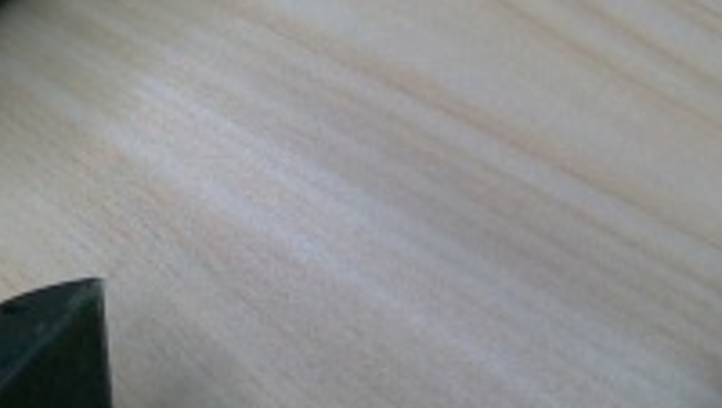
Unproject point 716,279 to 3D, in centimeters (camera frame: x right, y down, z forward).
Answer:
(5.0, 1.1, 11.0)

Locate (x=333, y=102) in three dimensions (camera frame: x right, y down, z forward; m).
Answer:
(-0.004, -0.016, 0.128)

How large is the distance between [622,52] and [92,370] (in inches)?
3.88

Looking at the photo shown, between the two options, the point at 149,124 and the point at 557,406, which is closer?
the point at 557,406

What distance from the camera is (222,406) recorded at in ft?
0.33

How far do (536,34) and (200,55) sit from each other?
5.7cm

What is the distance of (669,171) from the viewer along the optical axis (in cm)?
12.0

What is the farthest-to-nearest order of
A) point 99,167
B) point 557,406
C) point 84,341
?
point 99,167 → point 557,406 → point 84,341

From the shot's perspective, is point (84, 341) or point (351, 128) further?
point (351, 128)

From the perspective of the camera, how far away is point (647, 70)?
13.1 cm

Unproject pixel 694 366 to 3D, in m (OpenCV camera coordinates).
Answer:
(0.045, 0.022, 0.103)

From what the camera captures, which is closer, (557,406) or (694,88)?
(557,406)

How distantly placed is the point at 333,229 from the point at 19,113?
2.18 inches

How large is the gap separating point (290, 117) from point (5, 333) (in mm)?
65

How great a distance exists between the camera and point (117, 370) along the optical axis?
104 millimetres

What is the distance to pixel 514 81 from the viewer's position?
0.425 ft

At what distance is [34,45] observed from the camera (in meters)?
0.14

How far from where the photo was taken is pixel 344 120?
0.13m

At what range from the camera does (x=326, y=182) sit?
0.392 feet

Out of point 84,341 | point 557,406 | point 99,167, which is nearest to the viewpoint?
point 84,341

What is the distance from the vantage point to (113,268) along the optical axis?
112 mm

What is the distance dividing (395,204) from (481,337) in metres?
0.02

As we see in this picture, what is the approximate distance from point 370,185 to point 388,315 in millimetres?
22
